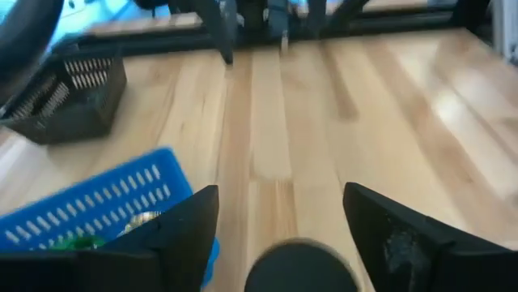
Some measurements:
distance camera the blue tray at (144,186)
Report lengths in cm. A rough figure will do. Digits only.

23

How far do I need to slide sideways to line up with the blue tray at (144,186), in cm? A rough figure will do.

left 11

